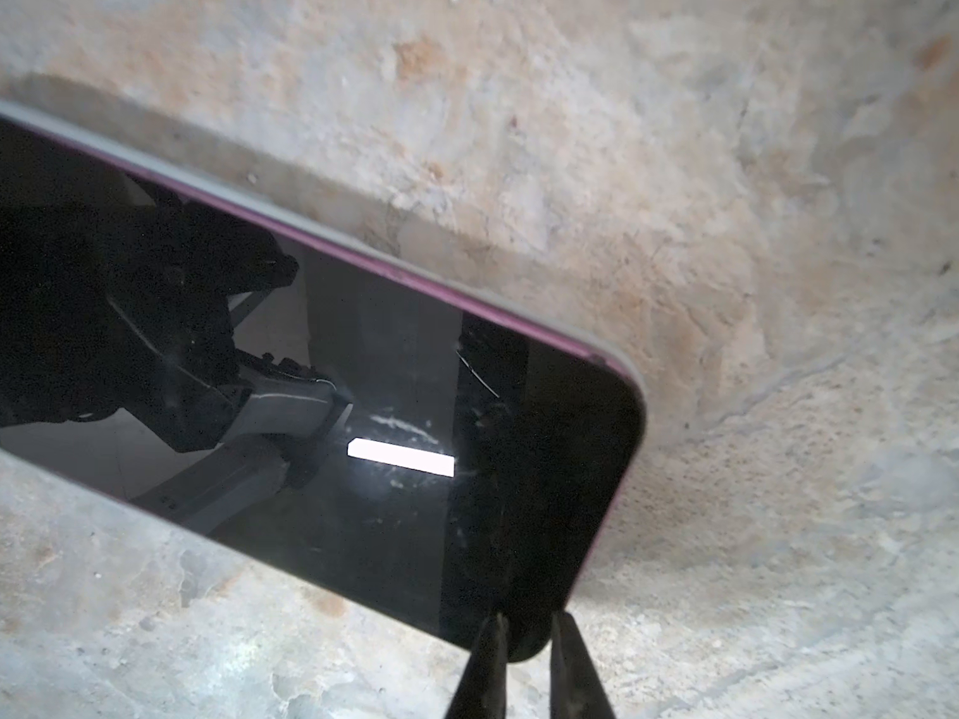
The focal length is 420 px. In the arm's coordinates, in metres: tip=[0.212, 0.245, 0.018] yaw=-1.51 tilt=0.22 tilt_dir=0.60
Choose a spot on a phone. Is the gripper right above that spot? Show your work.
Phone: at (300, 357)
Where the gripper would land: (517, 606)
Offset right in the picture: about -0.049 m
Offset up in the picture: about 0.057 m
Picture right, in the arm's axes = (cos(yaw), sin(yaw)) = (cos(-1.51), sin(-1.51)) = (0.061, -0.998)
Picture up, in the arm's axes = (-sin(yaw), cos(yaw)) = (0.998, 0.061)
Move = offset right * picture right + offset up * picture up = -0.049 * (0.061, -0.998) + 0.057 * (0.998, 0.061) = (0.054, 0.052) m
Goal = tip + move = (0.212, 0.245) + (0.054, 0.052) = (0.266, 0.297) m
Length of the move = sqrt(0.054^2 + 0.052^2) = 0.075 m
Lined up (within 0.02 m)? 0.075 >= 0.02, so no
